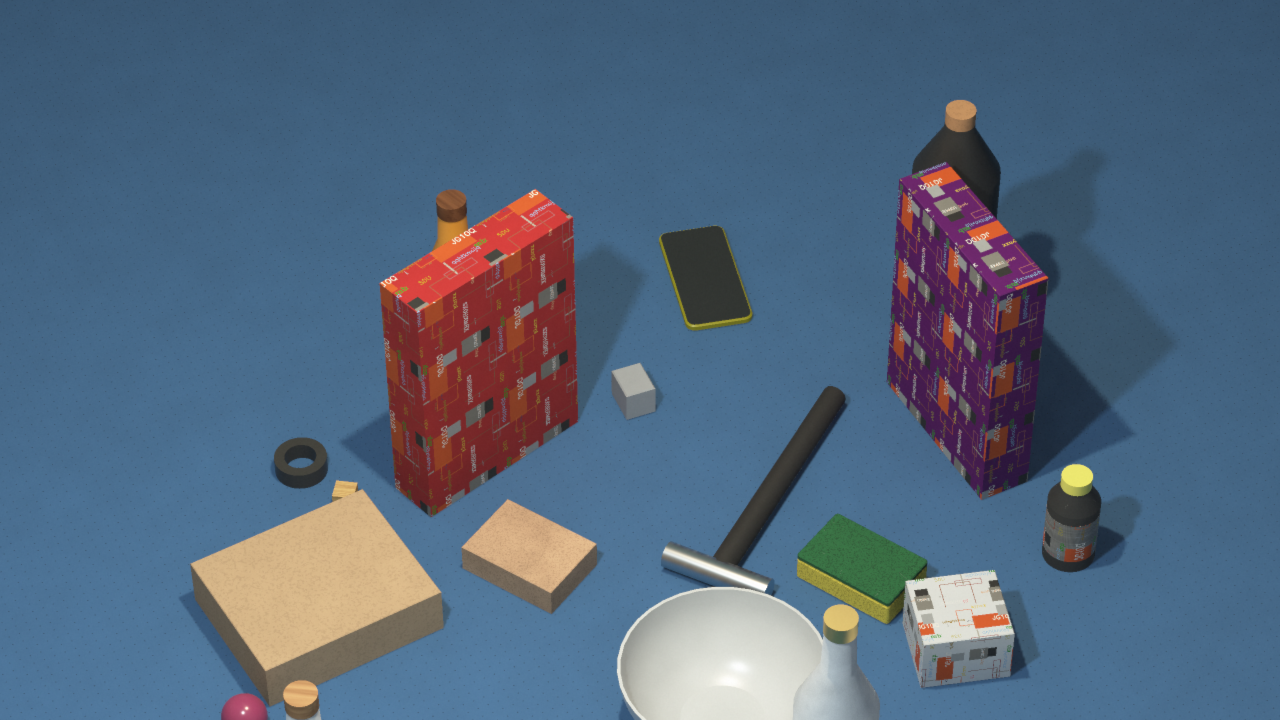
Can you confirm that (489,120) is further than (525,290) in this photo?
Yes

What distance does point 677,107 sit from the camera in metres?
3.985

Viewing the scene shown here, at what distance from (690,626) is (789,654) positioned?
0.098m

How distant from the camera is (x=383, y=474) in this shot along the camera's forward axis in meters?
3.586

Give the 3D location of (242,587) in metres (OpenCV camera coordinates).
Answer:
(-0.379, 0.217, 3.408)

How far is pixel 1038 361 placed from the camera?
3.453m

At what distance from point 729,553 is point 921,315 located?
0.308 m

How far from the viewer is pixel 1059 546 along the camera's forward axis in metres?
3.467

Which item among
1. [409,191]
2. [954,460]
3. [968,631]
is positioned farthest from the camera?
[409,191]

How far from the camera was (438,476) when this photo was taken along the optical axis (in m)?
3.514

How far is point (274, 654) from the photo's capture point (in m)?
3.349

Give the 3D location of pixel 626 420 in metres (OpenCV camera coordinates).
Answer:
(-0.014, 0.062, 3.638)

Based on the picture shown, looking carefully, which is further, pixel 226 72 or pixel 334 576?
pixel 226 72

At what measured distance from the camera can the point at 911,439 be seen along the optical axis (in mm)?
3617

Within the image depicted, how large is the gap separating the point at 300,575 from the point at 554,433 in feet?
1.105

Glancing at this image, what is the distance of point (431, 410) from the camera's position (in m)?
3.445

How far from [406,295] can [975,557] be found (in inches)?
24.44
